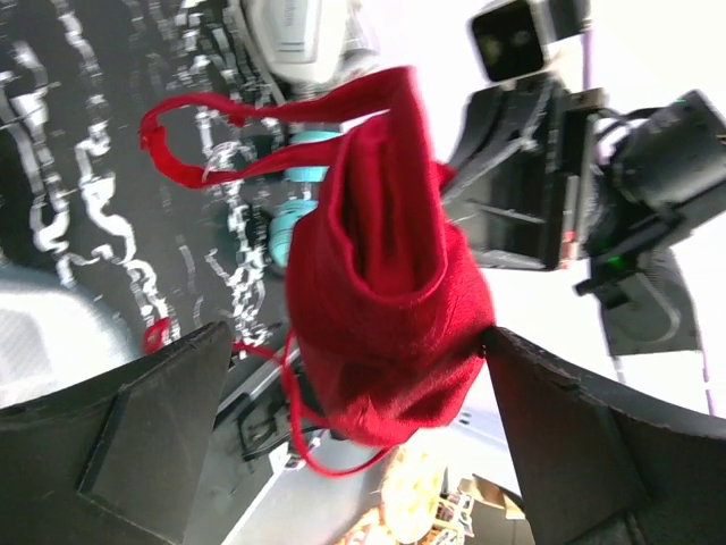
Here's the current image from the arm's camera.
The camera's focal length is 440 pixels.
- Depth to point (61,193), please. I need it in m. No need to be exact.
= 0.28
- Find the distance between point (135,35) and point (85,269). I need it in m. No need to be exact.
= 0.18
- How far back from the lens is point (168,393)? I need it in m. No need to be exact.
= 0.10
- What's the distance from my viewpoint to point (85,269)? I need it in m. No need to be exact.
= 0.30
